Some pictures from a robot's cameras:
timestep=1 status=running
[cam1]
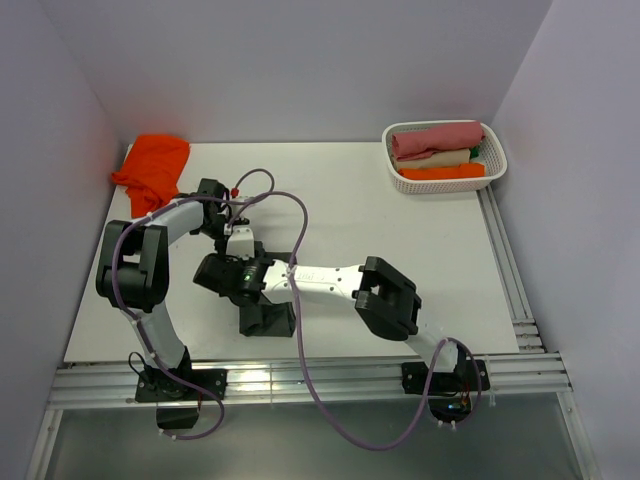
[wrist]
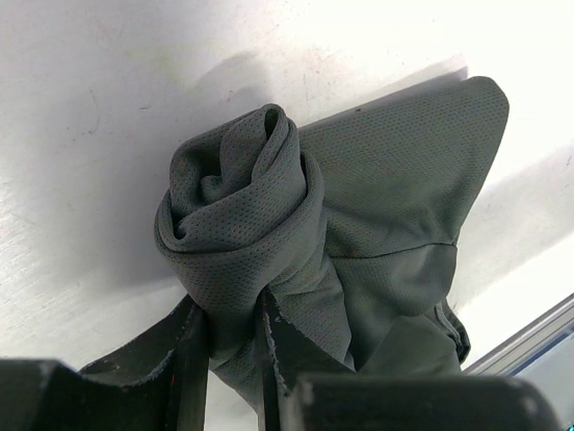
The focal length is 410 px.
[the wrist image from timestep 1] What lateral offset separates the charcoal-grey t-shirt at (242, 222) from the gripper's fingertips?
0.004m right, roughly.
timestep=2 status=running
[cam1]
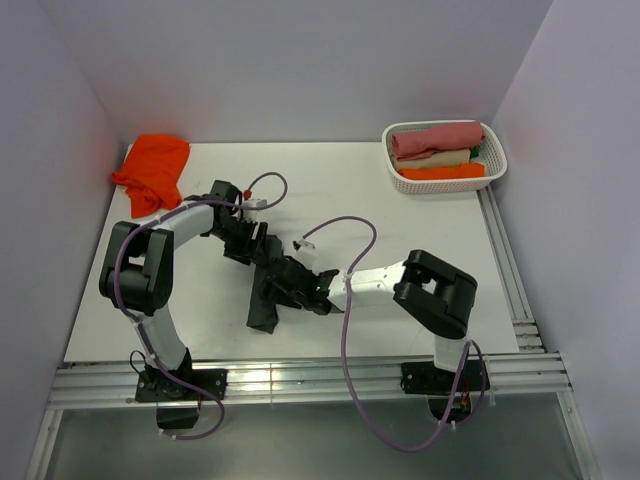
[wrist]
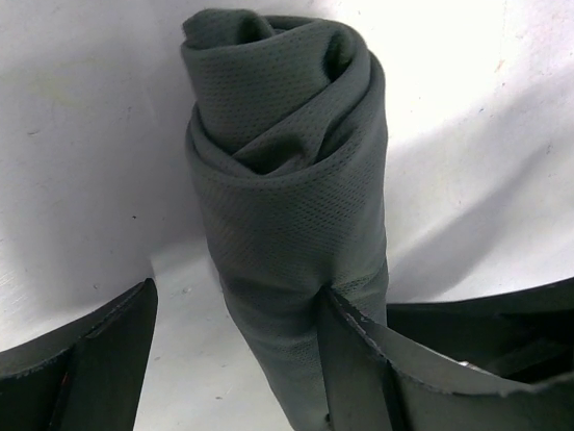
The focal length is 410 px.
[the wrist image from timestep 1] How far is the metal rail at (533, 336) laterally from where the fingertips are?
About 0.273m right, I think.
